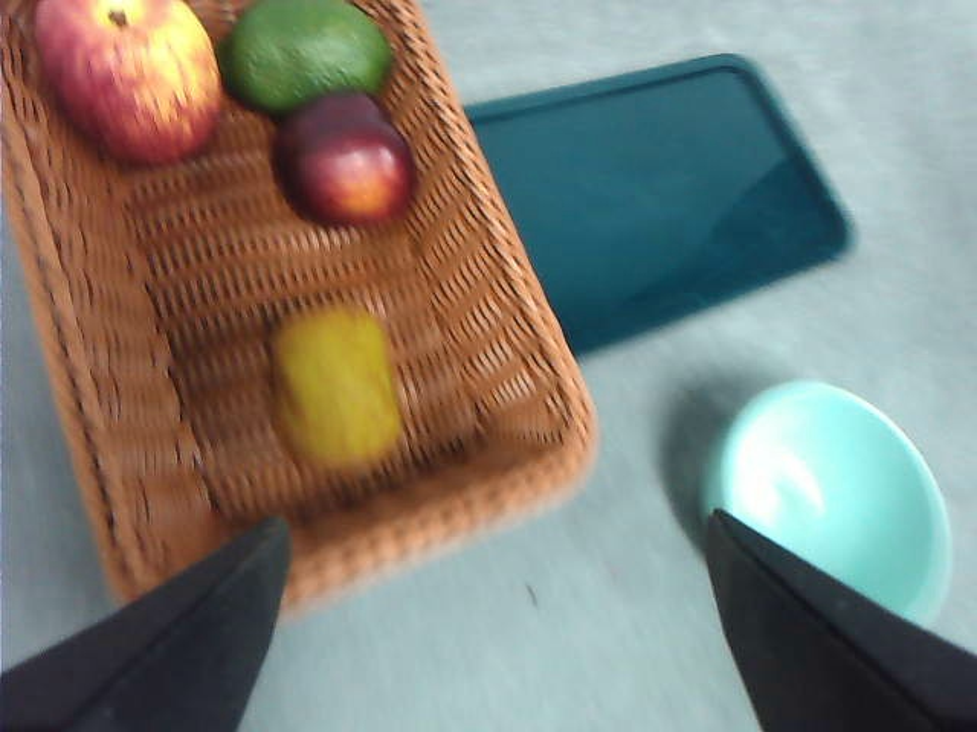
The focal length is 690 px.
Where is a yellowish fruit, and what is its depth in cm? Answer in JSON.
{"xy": [338, 386], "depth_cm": 28.6}
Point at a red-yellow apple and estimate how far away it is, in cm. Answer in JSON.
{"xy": [130, 73], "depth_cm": 28.5}
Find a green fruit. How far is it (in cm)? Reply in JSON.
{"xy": [307, 51], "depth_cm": 32.7}
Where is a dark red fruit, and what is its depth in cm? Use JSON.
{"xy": [347, 157], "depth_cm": 31.0}
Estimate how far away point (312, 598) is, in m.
0.254
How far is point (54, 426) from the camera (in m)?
0.303
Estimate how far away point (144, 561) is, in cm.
24.3
